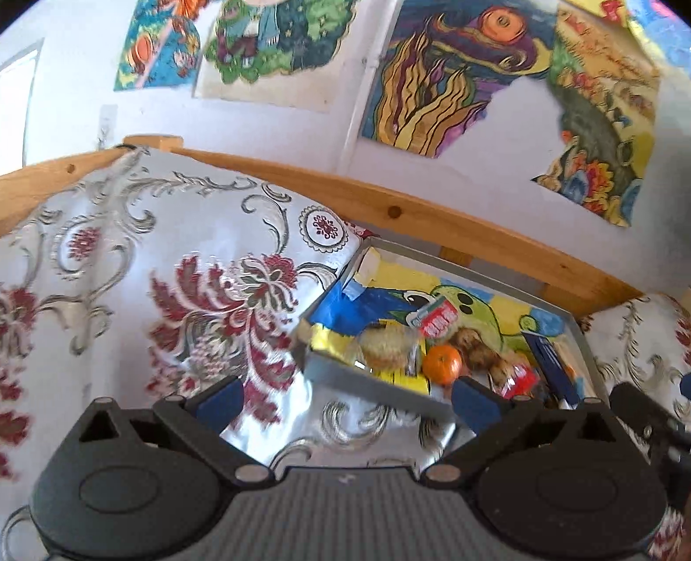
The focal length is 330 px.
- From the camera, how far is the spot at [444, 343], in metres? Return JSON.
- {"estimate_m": 0.328}
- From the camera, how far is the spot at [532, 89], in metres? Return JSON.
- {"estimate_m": 0.393}
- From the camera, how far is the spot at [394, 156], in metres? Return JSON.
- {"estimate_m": 0.478}
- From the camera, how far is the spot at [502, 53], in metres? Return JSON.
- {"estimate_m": 0.379}
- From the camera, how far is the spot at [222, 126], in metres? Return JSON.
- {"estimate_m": 0.491}
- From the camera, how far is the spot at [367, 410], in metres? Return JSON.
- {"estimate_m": 0.283}
